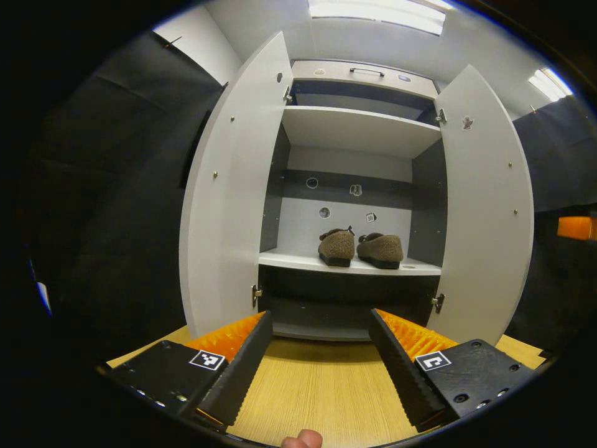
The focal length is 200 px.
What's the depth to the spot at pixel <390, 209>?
around 67.2 cm
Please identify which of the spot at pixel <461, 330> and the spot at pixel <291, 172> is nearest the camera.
the spot at pixel <461, 330>
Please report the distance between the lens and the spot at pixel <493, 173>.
around 22.8 cm
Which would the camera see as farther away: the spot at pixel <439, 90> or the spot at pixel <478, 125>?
the spot at pixel <439, 90>
